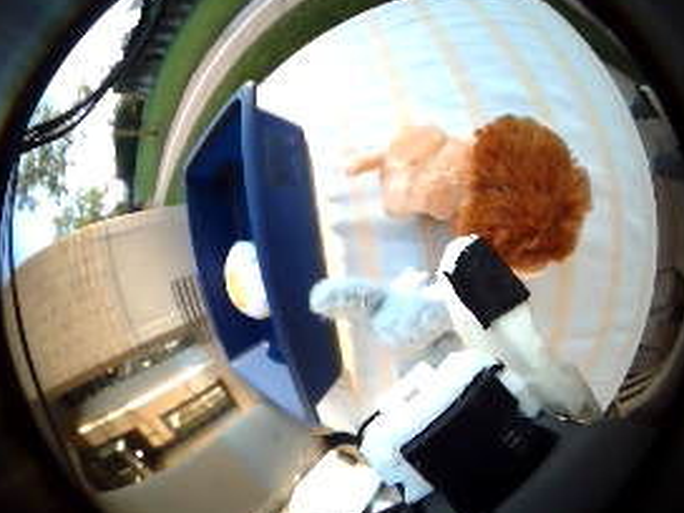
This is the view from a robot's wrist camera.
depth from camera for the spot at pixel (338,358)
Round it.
25 cm.
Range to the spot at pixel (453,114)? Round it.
12 cm.
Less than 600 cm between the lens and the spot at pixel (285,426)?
Yes.
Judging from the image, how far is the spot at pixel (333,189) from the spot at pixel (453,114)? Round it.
14 cm.
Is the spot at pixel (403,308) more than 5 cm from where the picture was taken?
Yes.
